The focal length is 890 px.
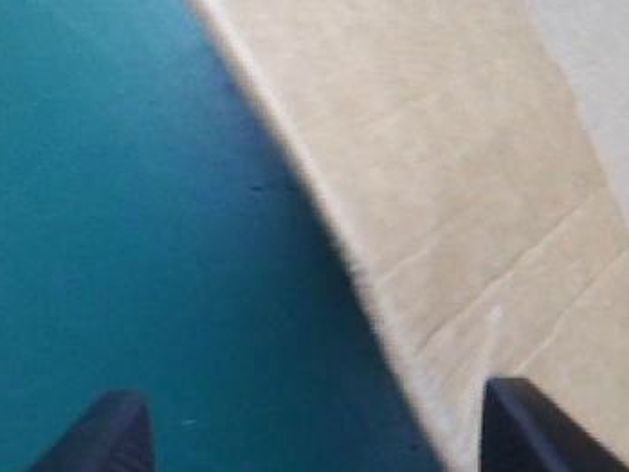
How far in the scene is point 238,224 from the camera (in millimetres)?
268

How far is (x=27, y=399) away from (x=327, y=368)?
0.092 m

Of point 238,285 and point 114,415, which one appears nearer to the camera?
point 114,415

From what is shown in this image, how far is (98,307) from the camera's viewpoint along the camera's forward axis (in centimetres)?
27.1

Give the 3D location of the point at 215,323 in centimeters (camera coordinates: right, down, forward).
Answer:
(-3.0, 2.7, 27.1)

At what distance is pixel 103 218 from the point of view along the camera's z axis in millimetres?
269

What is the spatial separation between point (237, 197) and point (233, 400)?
2.45 inches

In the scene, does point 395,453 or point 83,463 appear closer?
point 83,463

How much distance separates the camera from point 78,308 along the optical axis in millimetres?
271

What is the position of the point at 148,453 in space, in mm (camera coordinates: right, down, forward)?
(-22, 28, 117)

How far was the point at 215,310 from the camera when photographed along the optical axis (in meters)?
0.271

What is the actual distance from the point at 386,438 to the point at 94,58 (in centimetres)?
14.4

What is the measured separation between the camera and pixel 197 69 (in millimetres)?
264

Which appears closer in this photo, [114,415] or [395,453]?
[114,415]

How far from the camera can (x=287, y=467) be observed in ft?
0.899

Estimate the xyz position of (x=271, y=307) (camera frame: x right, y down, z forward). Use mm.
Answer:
(-13, 22, 270)

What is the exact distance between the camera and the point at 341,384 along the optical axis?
27.2 centimetres

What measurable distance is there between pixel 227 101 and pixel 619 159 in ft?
0.381

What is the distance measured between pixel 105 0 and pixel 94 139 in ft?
0.135

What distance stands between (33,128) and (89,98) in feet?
0.063

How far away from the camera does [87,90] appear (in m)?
0.266
